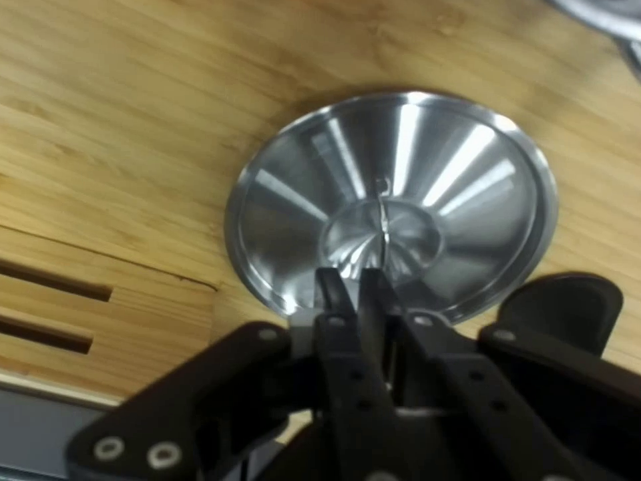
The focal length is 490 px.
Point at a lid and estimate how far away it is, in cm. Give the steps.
Location: (418, 168)
Edges: (226, 209), (556, 206)
Span in pixels = sqrt((556 - 226)**2 + (209 - 206)**2) = 330 px
Actual span ~ 12.0 cm
Distance = focal length * actual span / span in pixels = 490 * 12.0 / 330 = 17.8 cm
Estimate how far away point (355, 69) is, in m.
0.153
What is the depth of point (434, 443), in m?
0.088
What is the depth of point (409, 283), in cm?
20.4
